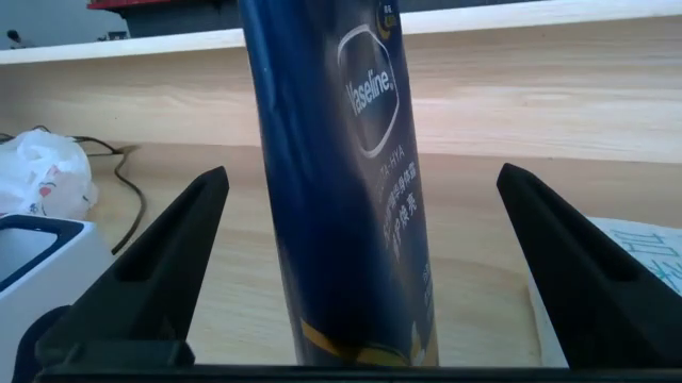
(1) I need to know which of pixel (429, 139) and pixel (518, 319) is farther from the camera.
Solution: pixel (429, 139)
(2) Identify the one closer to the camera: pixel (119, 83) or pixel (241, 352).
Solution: pixel (241, 352)
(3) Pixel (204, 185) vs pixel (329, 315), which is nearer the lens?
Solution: pixel (329, 315)
